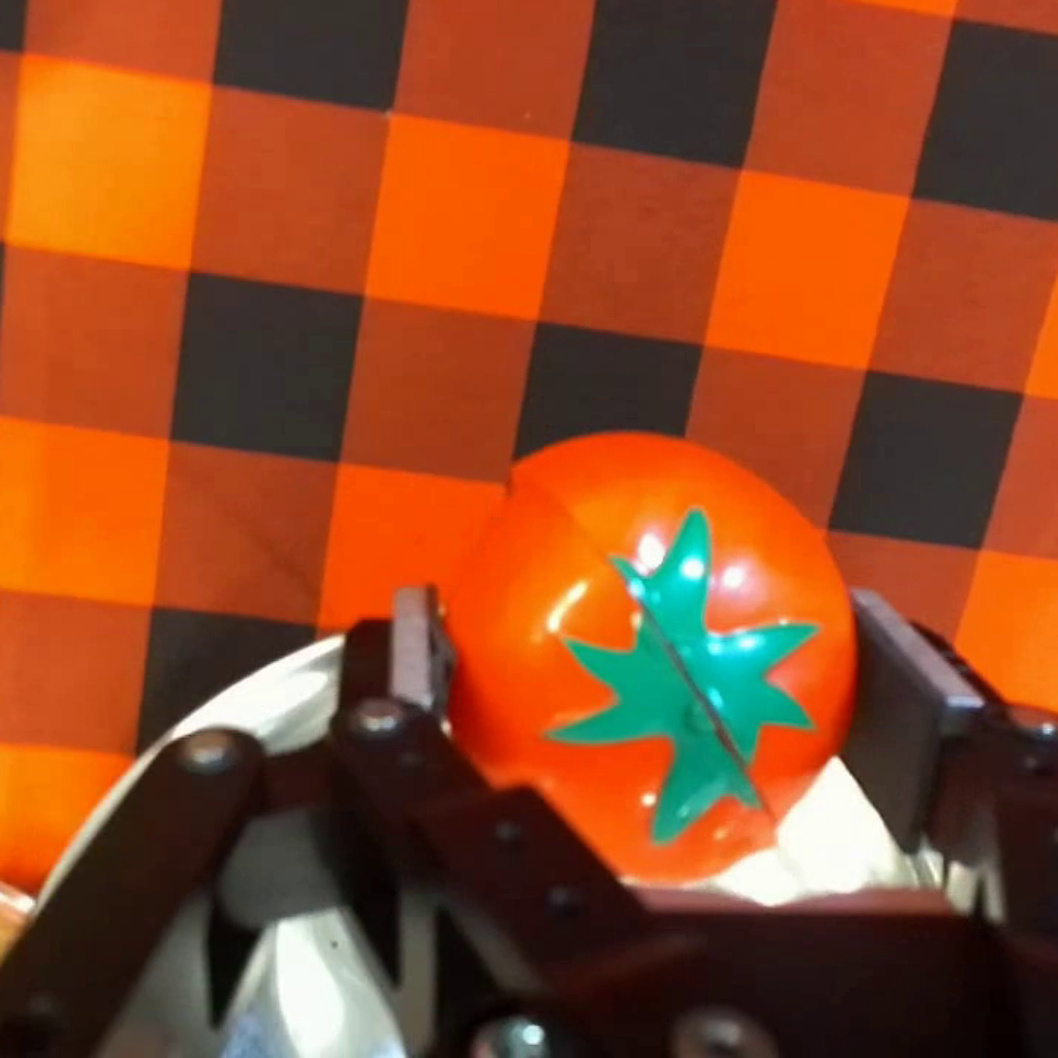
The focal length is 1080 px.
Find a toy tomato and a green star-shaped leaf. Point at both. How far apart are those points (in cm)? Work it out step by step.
Toy tomato: pixel (644, 600), depth ≈ 14.2 cm
Green star-shaped leaf: pixel (691, 685), depth ≈ 14.2 cm
Gap in the image plane ≈ 1.3 cm
Depth gap = 14.2 - 14.2 = 0.0 cm
Straight-line distance = sqrt(gap in the image plane^2 + depth gap^2) = sqrt(1.3^2 + 0.0^2) = 1.3 cm
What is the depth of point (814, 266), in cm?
25.8
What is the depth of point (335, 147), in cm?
24.7
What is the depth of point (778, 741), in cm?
14.4
